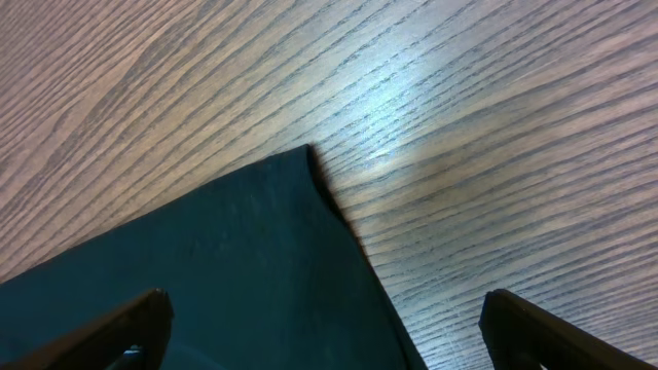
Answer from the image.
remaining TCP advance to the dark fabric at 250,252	9 cm
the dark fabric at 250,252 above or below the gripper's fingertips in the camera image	Above
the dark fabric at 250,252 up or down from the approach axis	Down
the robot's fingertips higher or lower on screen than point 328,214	Lower
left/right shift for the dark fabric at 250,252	Left by 5 cm
